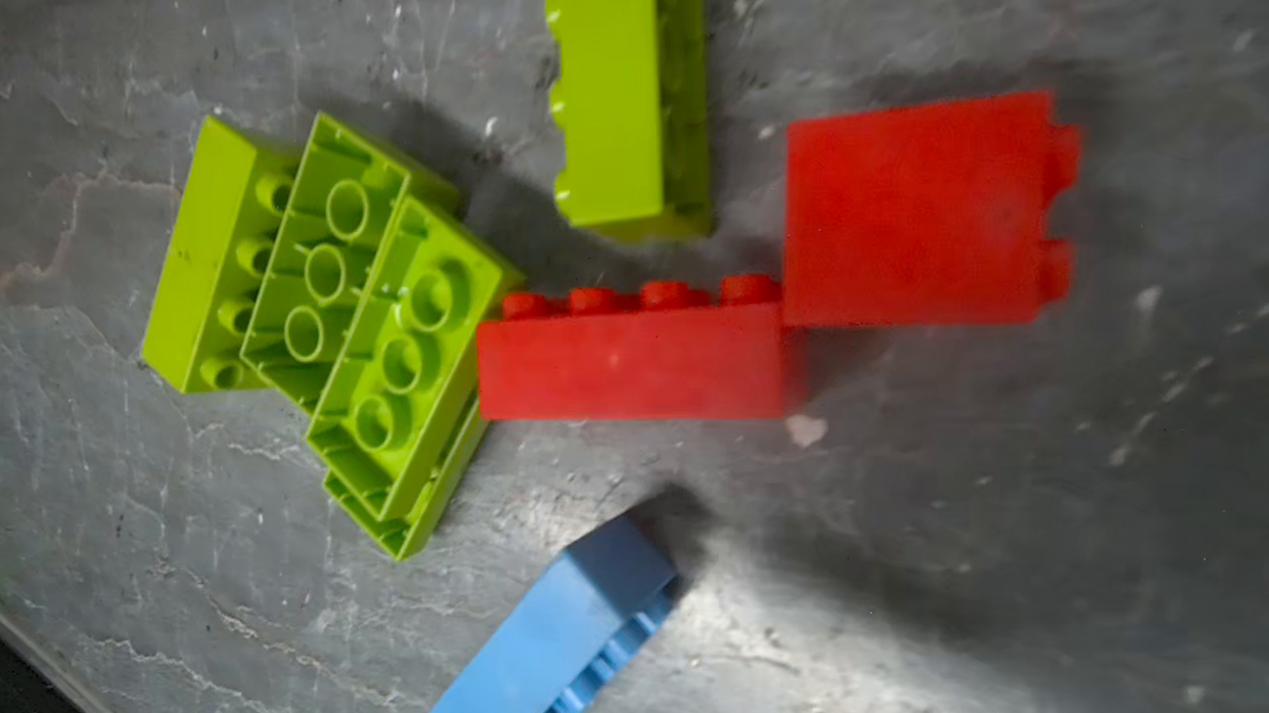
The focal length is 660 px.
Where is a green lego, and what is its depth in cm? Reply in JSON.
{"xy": [240, 180], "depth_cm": 15.7}
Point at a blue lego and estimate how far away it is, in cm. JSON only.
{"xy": [599, 601], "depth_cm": 13.1}
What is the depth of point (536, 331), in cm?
13.0
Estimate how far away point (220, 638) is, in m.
0.22
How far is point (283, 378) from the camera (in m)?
0.17
